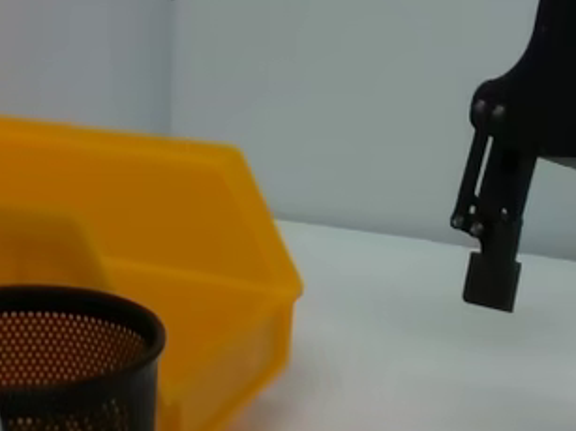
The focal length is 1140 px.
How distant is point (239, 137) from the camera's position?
871 millimetres

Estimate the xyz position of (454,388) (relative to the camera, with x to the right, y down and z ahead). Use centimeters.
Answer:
(8.2, 8.5, 56.8)

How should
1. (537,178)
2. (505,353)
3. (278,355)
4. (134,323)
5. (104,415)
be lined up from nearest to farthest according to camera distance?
(104,415)
(134,323)
(278,355)
(505,353)
(537,178)

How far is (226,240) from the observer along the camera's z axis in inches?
20.17

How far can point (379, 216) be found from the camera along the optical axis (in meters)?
0.85

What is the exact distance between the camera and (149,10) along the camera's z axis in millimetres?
827

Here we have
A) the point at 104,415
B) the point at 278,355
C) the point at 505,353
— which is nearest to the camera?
the point at 104,415

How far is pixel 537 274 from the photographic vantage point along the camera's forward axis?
0.76 meters

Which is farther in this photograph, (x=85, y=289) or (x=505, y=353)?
(x=505, y=353)

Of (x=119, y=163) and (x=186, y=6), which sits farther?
(x=186, y=6)

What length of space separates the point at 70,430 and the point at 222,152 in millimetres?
230

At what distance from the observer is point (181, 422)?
0.41m

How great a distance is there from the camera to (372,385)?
1.865ft

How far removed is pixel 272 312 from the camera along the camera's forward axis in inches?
19.30

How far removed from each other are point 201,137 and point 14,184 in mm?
345

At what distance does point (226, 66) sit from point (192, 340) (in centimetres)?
38.1

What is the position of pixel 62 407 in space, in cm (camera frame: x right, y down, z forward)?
(-5.7, 4.8, 29.3)

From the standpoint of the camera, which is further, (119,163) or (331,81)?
(331,81)

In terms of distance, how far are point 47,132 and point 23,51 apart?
157 mm

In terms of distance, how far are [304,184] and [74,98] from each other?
0.20 metres

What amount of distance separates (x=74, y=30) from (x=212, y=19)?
0.15 meters

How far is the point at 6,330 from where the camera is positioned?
363mm

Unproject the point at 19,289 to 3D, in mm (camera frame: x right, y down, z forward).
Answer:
(-84, 23, 362)
